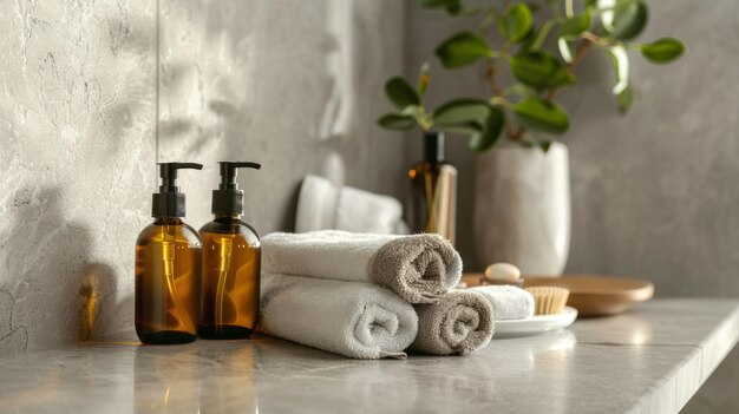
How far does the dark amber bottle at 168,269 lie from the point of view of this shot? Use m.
1.48
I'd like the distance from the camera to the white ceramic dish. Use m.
1.60
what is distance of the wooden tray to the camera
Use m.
1.87
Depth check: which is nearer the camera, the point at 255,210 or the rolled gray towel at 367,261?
rolled gray towel at 367,261
